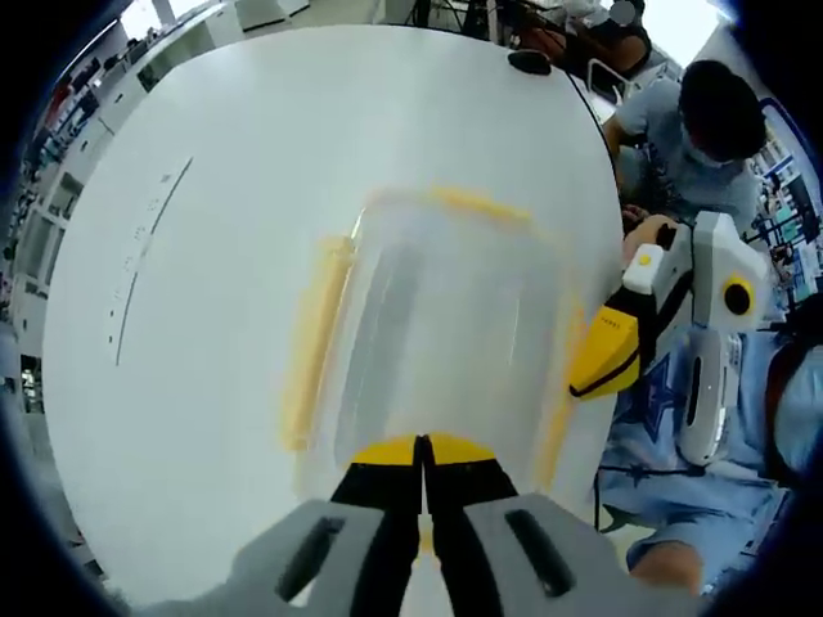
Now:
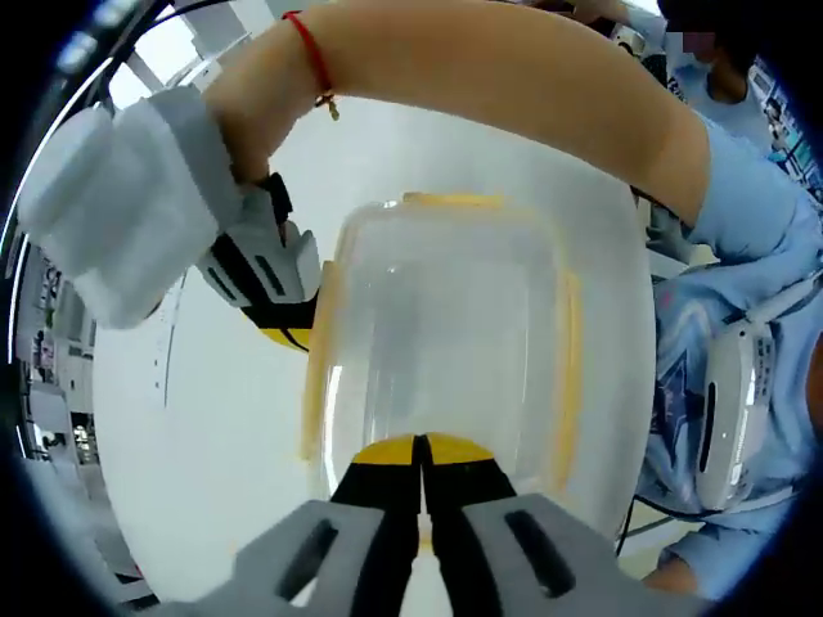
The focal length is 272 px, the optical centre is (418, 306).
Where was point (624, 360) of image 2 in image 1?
hidden
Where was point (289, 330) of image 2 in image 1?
moved
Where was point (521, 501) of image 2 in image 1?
on the gripper
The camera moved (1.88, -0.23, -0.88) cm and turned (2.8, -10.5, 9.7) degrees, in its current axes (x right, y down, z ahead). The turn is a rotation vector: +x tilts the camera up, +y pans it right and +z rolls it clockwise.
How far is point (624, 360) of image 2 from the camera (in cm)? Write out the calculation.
In image 1: hidden, so can't triangulate
Depth ≈ 18.4 cm
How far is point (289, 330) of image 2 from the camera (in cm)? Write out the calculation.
In image 1: it moved, so can't triangulate
Depth ≈ 15.1 cm
